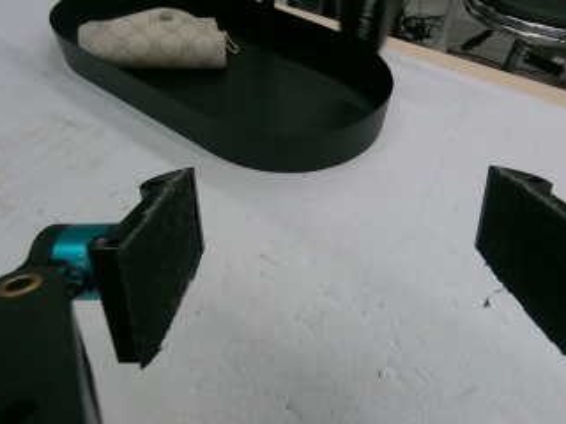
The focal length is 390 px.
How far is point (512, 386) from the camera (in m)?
0.166
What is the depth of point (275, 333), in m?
0.174
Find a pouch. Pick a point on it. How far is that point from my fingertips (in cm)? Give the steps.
Where the fingertips would meet: at (339, 234), depth ≈ 11.2 cm
Pouch: at (151, 43), depth ≈ 29.1 cm
Forward = object depth - fingertip depth = 29.1 - 11.2 = 17.9 cm
Right of the fingertips ≈ -12.9 cm
Down from the fingertips ≈ -13.5 cm
Total distance = √(forward² + right² + down²) = √(17.9² + (-12.9)² + (-13.5)²) = 25.9 cm
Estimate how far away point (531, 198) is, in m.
0.088
